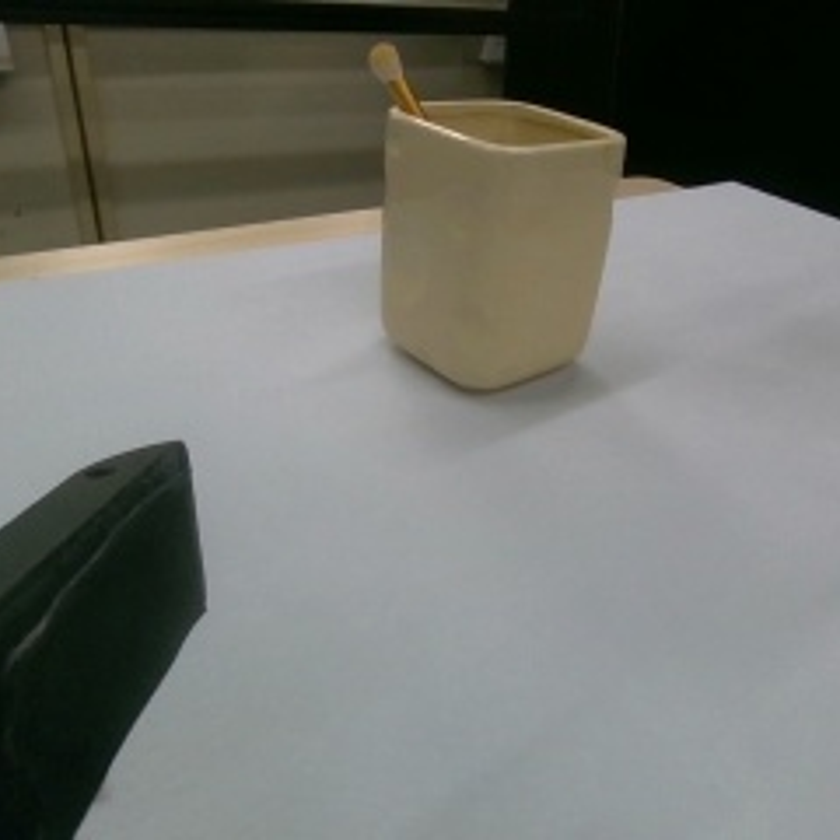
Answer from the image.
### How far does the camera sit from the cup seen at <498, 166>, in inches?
The camera is 11.1 inches from the cup seen at <498, 166>.

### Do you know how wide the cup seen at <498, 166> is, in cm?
9.9 centimeters, roughly.

